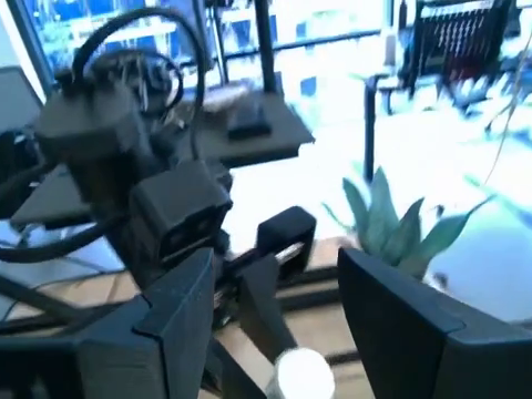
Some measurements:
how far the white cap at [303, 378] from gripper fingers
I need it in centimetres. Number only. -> 9
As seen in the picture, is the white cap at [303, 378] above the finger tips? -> no
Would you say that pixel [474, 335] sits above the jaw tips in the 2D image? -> no
